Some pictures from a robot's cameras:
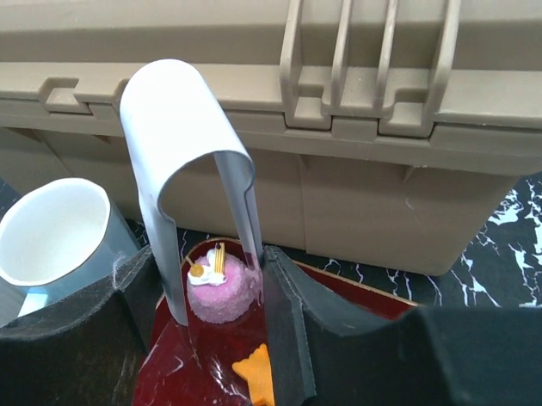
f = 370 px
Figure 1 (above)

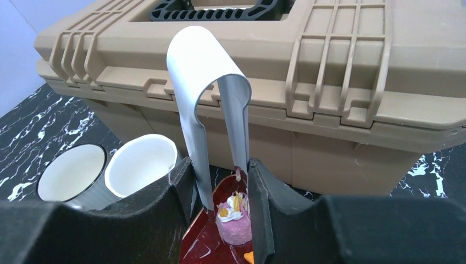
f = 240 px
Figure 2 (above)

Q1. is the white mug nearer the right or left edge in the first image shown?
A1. Left.

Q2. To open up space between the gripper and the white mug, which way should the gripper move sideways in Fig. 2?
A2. Right.

